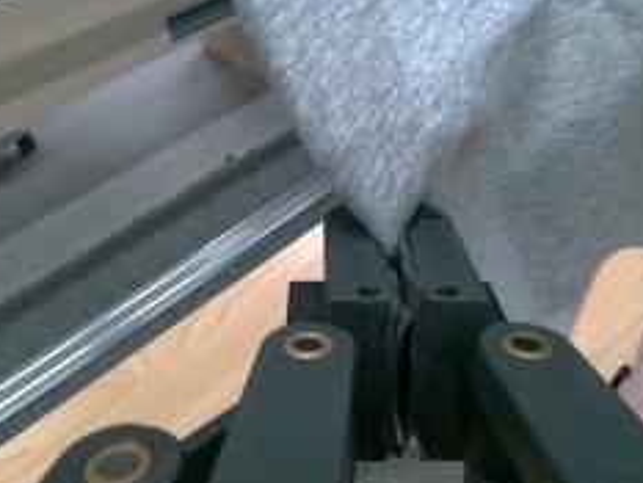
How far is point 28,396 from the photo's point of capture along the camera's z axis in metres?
1.159

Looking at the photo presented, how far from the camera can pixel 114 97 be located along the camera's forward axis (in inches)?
74.32

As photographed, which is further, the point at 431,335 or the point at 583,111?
the point at 583,111

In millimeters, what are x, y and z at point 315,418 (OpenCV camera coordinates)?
(-1, 18, 61)

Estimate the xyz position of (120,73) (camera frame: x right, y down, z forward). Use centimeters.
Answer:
(-45.6, -38.2, 133.9)

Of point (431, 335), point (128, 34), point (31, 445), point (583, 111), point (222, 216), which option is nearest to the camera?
point (431, 335)

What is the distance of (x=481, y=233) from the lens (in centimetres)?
15.2

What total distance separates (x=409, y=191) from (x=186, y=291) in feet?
4.059

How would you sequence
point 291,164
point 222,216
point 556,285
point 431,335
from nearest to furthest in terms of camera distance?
point 431,335 < point 556,285 < point 222,216 < point 291,164

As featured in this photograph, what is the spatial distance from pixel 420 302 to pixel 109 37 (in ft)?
4.488

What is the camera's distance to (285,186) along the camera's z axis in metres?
1.497

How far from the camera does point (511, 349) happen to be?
0.072m

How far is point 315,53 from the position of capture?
97 millimetres

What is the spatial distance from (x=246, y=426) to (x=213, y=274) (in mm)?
1285

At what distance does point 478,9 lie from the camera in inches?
4.39

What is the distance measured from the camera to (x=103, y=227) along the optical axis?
146.2cm

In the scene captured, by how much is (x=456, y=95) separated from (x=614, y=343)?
0.368 m

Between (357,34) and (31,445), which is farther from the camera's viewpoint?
(31,445)

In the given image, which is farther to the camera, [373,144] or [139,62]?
[139,62]

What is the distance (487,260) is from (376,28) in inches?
3.13

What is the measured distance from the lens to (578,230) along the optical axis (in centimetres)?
16.8

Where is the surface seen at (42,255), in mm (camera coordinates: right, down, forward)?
(-661, 32, 1419)

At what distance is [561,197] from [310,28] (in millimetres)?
96
